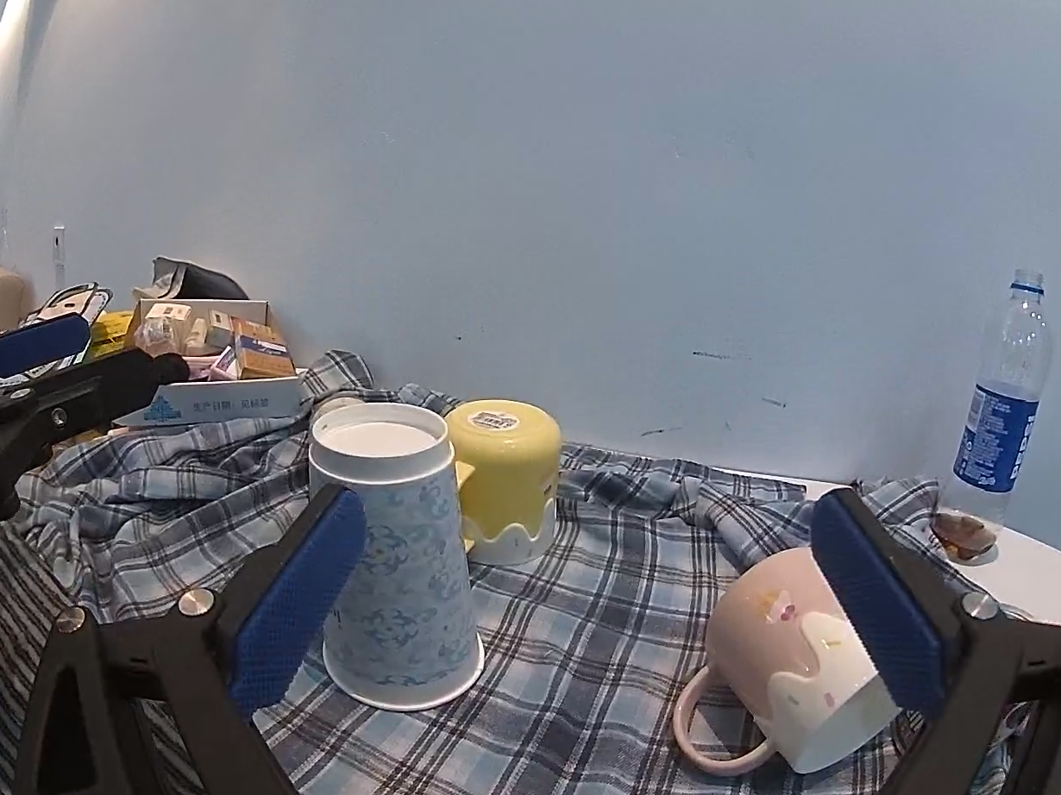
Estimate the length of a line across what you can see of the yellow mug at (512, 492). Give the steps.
True size ≈ 11.4 cm
Endpoints: (499, 399), (523, 562)
Size in the image = sqrt((523 - 499)^2 + (562 - 399)^2) = 165 px
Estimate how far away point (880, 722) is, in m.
0.151
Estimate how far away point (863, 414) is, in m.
0.463
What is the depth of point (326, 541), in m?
0.086
